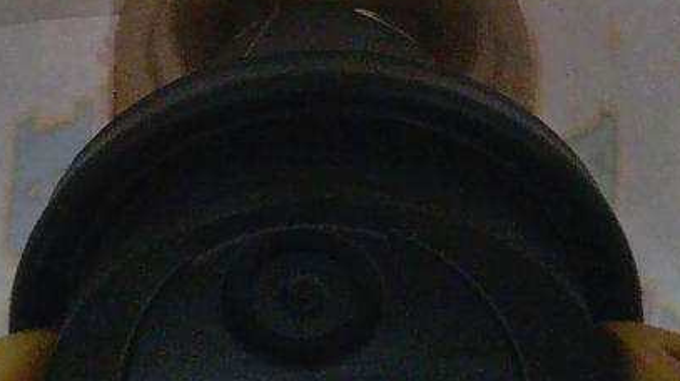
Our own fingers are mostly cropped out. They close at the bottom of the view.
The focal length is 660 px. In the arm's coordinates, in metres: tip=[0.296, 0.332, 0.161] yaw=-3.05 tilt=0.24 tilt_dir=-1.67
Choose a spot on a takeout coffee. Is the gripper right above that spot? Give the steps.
Takeout coffee: pixel (326, 316)
Going straight down, the gripper lands at: (328, 365)
Error right in the picture ≈ -0.001 m
Error up in the picture ≈ 0.015 m
Picture right, in the arm's axes = (cos(yaw), sin(yaw)) = (cos(-3.05), sin(-3.05)) = (-0.996, -0.091)
Picture up, in the arm's axes = (-sin(yaw), cos(yaw)) = (0.091, -0.996)
Move = error right × picture right + error up × picture up = -0.001 × (-0.996, -0.091) + 0.015 × (0.091, -0.996) = (0.002, -0.015) m
Target = tip + move = (0.296, 0.332) + (0.002, -0.015) = (0.298, 0.317) m
Length of the move = √(0.002² + (-0.015)²) = 0.015 m
Lined up (within 0.02 m)? 0.015 < 0.02, so yes
